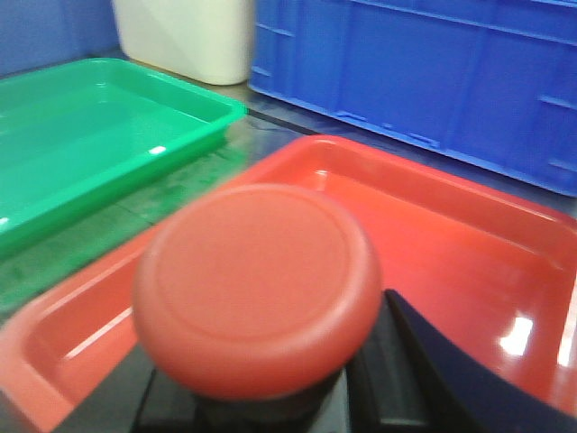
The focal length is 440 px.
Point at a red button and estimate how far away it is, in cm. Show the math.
Pixel: (257, 292)
Opposite edges: (133, 312), (379, 271)
Apparent size = √((379 − 133)² + (312 − 271)²) = 249 px
Real size ≈ 4.1 cm
Depth = focal length × real size / apparent size = 440 × 4.1 / 249 = 7.2 cm
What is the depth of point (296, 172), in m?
0.41
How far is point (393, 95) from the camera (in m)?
0.48
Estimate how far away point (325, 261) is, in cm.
7.5
